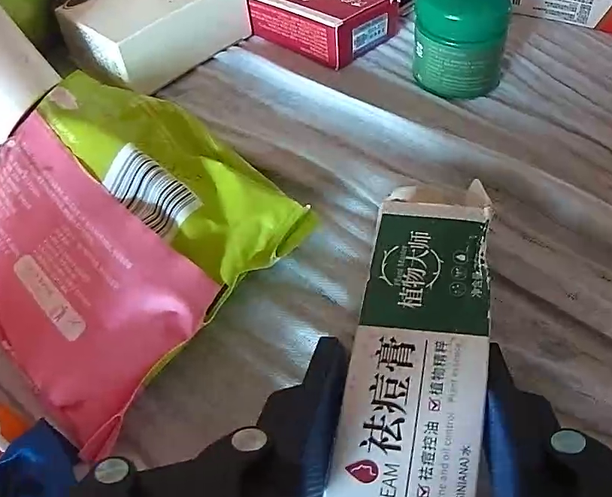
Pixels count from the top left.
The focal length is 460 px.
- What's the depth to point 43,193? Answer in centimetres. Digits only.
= 14.8
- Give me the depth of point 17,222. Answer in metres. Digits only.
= 0.143
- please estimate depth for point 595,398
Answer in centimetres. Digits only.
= 10.2
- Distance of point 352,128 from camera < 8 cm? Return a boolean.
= False
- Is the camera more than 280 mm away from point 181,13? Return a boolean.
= False
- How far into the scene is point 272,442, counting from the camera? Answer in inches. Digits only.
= 3.1
